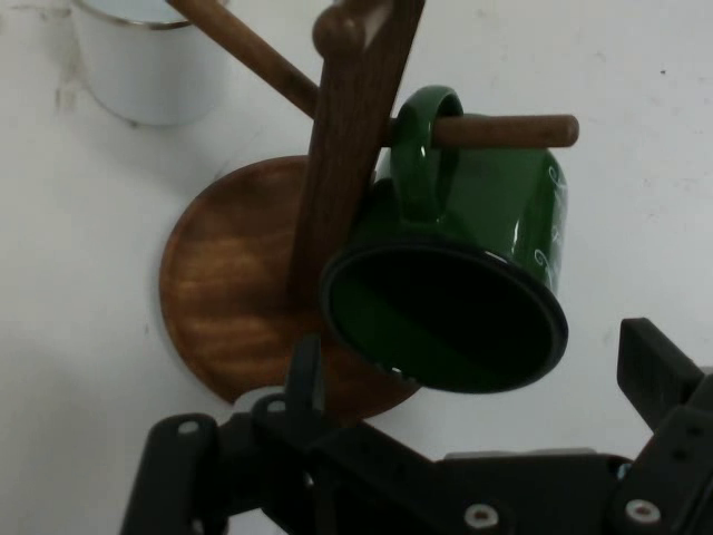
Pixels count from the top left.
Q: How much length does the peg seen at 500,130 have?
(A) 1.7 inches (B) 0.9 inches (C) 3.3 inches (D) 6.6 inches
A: (A) 1.7 inches
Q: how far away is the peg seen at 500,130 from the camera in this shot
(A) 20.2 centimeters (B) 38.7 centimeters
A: (A) 20.2 centimeters
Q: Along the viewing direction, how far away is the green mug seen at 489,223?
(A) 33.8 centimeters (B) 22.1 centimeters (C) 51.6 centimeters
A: (B) 22.1 centimeters
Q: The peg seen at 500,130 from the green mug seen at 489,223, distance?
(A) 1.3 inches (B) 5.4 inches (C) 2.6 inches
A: (A) 1.3 inches
